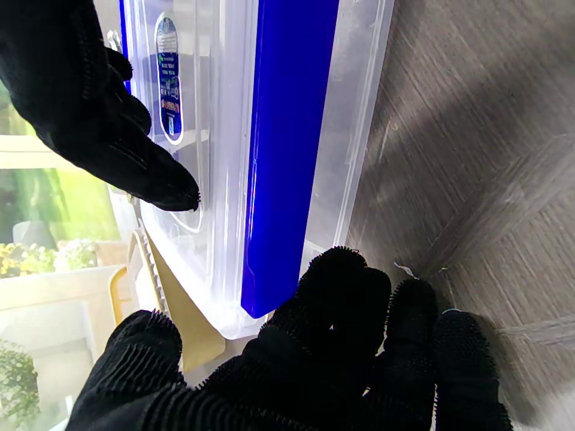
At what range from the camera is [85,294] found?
0.493 meters

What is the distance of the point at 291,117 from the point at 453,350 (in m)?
0.090

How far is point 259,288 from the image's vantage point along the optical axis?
12.0 centimetres

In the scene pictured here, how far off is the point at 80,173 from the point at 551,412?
69.1cm

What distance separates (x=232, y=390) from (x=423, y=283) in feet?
0.274

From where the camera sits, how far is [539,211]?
99 mm

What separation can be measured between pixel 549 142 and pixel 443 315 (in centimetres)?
6.3

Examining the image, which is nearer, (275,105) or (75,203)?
(275,105)

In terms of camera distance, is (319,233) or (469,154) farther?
(319,233)

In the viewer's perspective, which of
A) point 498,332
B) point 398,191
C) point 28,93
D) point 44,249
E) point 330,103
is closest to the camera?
point 28,93

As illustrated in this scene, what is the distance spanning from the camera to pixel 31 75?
8.7cm

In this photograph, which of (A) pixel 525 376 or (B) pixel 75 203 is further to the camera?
(B) pixel 75 203

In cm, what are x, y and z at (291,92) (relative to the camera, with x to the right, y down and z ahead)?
(0.1, -3.6, 9.9)

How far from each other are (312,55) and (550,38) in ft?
0.212

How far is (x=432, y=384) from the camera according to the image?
0.331ft

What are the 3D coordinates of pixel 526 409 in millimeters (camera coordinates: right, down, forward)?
(81, 66, 109)

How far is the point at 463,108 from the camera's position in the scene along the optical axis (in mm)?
113

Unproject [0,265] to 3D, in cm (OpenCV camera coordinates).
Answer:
(-41.5, 7.2, 45.7)

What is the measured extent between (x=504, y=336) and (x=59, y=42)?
0.160 meters

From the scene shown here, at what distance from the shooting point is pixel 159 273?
318mm

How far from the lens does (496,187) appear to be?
108 mm

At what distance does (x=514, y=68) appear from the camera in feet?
0.325

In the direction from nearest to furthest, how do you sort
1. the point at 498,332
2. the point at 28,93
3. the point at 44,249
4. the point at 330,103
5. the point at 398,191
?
the point at 28,93, the point at 498,332, the point at 398,191, the point at 330,103, the point at 44,249
